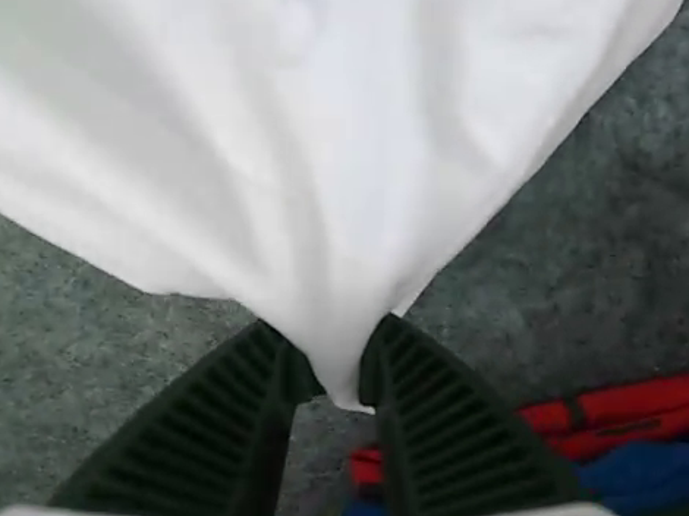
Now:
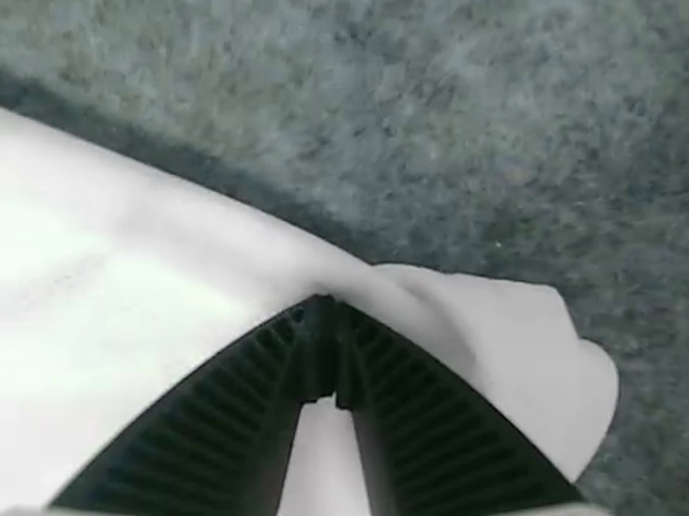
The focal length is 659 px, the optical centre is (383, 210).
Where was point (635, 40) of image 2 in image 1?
out of view
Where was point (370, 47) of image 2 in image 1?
out of view
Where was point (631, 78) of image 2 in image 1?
out of view
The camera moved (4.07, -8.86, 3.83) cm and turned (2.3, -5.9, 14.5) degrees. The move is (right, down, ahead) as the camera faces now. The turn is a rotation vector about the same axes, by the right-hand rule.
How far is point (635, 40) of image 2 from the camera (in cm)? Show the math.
Match in image 1: out of view, so can't triangulate
Depth ≈ 10.3 cm
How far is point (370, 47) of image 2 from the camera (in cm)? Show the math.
Match in image 1: out of view, so can't triangulate
Depth ≈ 10.1 cm
